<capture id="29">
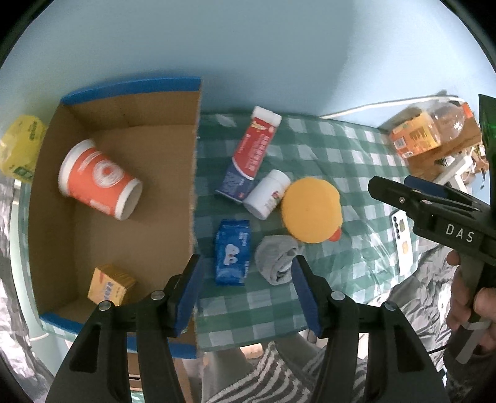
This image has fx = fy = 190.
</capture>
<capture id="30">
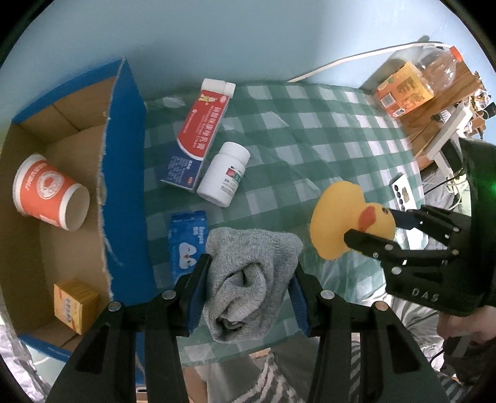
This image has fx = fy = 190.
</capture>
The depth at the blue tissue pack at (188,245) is 19.3 cm.
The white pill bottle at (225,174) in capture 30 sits 20.5 cm from the camera.
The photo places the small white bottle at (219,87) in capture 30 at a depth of 22.8 cm.
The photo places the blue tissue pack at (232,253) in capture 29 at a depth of 25.7 cm.
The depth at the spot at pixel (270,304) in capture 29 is 26.8 cm.
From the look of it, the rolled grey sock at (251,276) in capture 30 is 9.0 cm from the camera.
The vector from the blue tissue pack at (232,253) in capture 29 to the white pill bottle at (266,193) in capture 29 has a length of 9.4 cm.
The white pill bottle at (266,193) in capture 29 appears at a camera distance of 25.9 cm.
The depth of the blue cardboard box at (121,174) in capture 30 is 14.9 cm.
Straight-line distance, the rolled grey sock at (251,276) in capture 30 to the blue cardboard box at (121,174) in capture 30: 14.9 cm.
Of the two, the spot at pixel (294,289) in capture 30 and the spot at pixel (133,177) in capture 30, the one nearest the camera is the spot at pixel (294,289) in capture 30.
